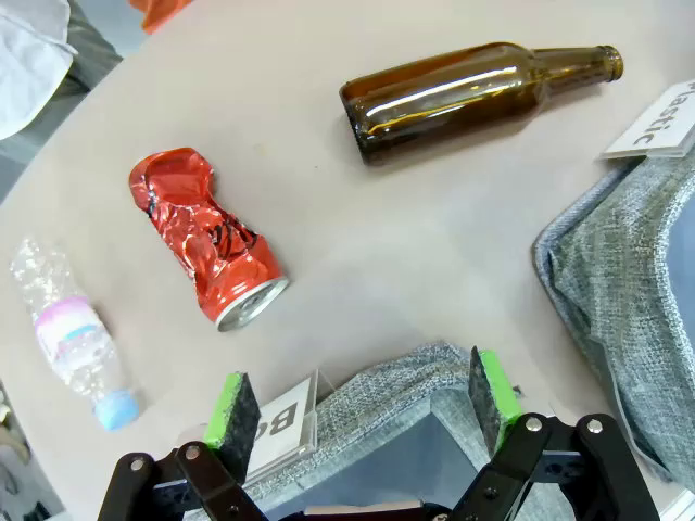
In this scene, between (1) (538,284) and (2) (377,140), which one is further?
(1) (538,284)

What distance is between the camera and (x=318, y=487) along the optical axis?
23.2cm

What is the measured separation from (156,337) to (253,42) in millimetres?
239

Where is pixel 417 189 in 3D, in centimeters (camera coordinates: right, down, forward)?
(4.4, -4.9, 24.3)

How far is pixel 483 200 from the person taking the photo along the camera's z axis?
237mm

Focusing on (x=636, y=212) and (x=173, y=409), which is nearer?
(x=636, y=212)

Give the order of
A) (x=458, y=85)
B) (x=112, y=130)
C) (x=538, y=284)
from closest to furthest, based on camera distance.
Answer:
(x=458, y=85)
(x=538, y=284)
(x=112, y=130)

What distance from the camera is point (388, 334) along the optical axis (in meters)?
0.238

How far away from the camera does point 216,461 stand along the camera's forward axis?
86 mm

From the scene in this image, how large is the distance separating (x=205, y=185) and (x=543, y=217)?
0.221 metres

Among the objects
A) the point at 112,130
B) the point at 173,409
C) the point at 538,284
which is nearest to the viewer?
the point at 538,284

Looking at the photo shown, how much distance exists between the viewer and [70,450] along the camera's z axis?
0.267m

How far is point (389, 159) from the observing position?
0.736ft

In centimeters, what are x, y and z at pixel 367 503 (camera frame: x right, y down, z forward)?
(1.3, 15.7, 22.7)

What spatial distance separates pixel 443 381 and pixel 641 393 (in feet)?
0.347

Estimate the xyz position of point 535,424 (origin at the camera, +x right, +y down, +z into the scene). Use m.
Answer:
(0.049, 0.041, 0.089)

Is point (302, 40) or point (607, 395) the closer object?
point (607, 395)

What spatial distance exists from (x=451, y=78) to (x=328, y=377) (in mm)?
192

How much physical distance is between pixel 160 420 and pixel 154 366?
0.137ft

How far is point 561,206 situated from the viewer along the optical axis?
22.9 cm

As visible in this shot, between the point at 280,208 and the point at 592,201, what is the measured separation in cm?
20.7

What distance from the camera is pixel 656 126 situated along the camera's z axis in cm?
19.8

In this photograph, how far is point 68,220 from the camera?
0.285 m
